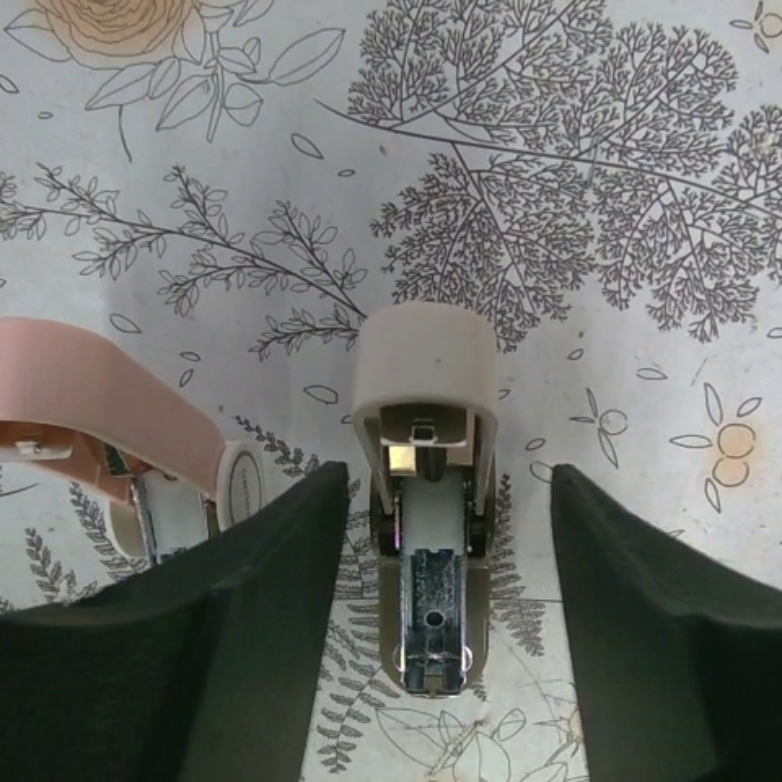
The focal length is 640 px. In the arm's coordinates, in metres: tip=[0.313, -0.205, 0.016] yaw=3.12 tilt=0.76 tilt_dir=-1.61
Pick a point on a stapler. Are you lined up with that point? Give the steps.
Stapler: at (427, 390)
Spot straight below the gripper: (445, 478)
Gap right in the image ~ -0.002 m
Gap up in the image ~ 0.026 m
Image right, in the arm's axes = (cos(yaw), sin(yaw)) = (cos(3.12), sin(3.12)) = (-1.000, 0.022)
Image up, in the arm's axes = (-sin(yaw), cos(yaw)) = (-0.022, -1.000)
Move = gap right * image right + gap up * image up = -0.002 * (-1.000, 0.022) + 0.026 * (-0.022, -1.000) = (0.001, -0.026) m
New position = tip + move = (0.313, -0.205) + (0.001, -0.026) = (0.314, -0.231) m
Distance to move = sqrt(0.001**2 + (-0.026)**2) = 0.026 m
Lined up (within 0.02 m)? 0.026 >= 0.02, so no
